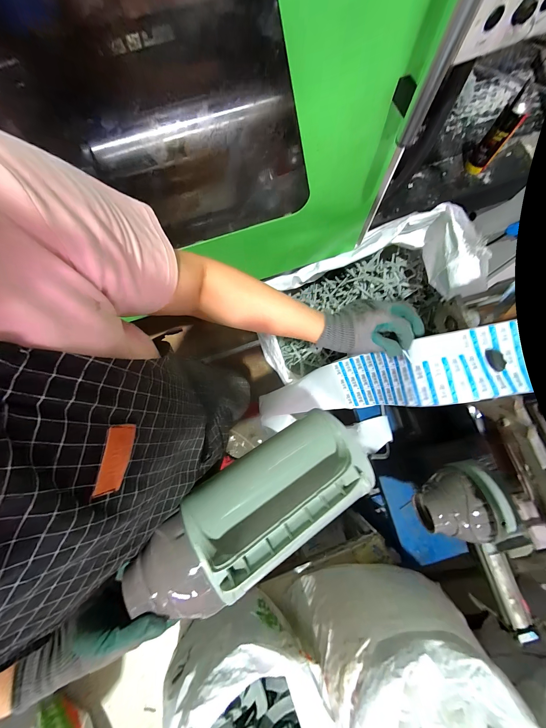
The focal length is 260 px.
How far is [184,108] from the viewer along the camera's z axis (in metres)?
0.645

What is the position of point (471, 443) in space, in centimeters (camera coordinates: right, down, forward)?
(56.9, 22.7, 74.4)

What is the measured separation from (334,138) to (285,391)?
67.7cm

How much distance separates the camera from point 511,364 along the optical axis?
399 millimetres

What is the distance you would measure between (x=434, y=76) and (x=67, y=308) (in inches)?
21.12

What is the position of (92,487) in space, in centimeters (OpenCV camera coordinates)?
(-13.2, 9.1, 19.1)

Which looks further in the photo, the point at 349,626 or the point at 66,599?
the point at 349,626

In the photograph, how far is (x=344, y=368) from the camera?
1.914ft

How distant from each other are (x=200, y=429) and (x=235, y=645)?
567 millimetres

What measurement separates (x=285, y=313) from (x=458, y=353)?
0.925 ft

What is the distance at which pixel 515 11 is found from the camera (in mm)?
398

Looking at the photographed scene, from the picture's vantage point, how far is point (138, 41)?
1.086 meters

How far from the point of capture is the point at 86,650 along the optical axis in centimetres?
29.7

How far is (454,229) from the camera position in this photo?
2.225 feet

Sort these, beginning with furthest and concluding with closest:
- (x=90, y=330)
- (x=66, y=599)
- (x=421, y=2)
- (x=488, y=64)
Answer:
(x=488, y=64) → (x=421, y=2) → (x=66, y=599) → (x=90, y=330)

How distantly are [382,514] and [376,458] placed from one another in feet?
2.069

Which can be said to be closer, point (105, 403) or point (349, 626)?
point (105, 403)

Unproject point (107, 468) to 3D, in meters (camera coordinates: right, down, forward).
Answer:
(-0.126, 0.079, 0.197)

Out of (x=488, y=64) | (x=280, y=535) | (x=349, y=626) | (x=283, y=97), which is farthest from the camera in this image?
(x=488, y=64)

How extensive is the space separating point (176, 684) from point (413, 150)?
140.5cm

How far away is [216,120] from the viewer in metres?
0.661

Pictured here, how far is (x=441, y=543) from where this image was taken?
76.7cm

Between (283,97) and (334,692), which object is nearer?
(334,692)
